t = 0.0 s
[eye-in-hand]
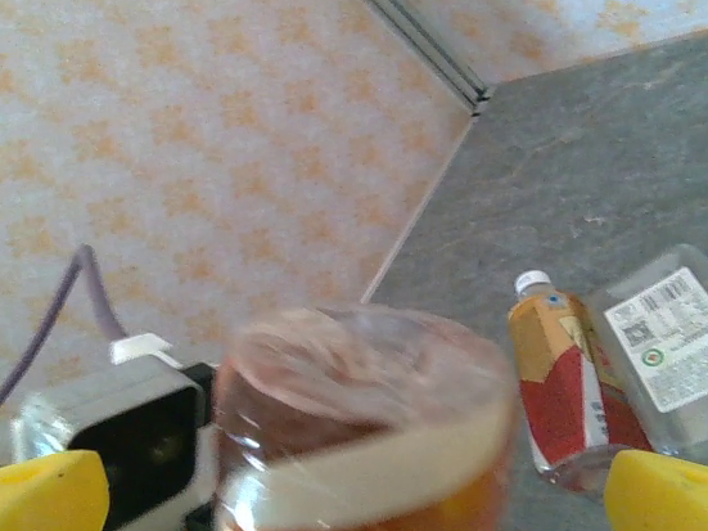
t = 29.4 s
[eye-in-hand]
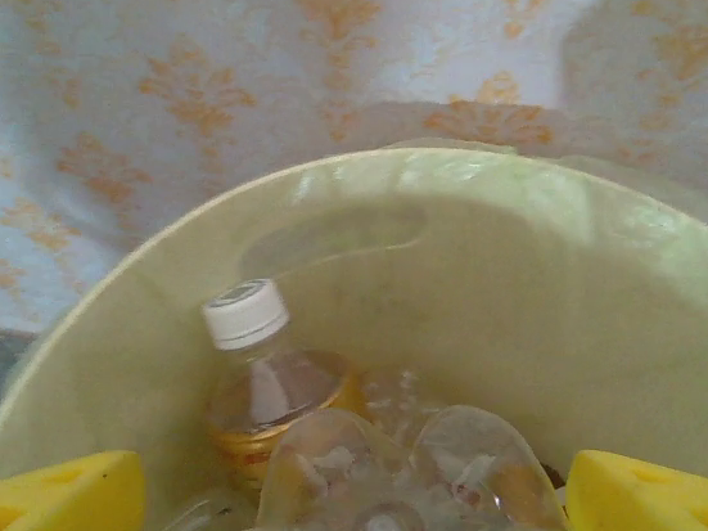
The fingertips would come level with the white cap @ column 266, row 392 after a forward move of 83 millimetres.
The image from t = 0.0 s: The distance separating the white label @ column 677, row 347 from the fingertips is 297 millimetres.
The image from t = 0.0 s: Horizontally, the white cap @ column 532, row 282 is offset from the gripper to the right.
